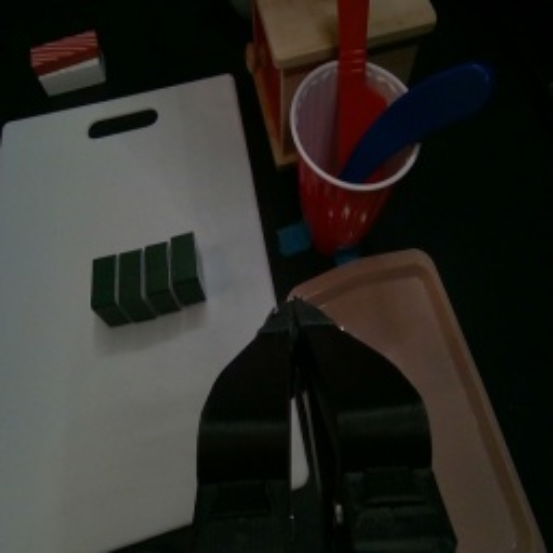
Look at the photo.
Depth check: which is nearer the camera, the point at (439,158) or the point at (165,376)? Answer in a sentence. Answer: Looking at the point at (439,158) and the point at (165,376), what sits nearer the lens is the point at (165,376).
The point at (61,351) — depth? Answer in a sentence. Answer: From where the picture was taken, the point at (61,351) is about 308 millimetres away.
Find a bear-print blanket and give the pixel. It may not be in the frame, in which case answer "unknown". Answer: unknown
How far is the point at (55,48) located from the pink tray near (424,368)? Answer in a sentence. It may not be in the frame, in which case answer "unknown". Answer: The point at (55,48) and the pink tray near (424,368) are 495 millimetres apart.
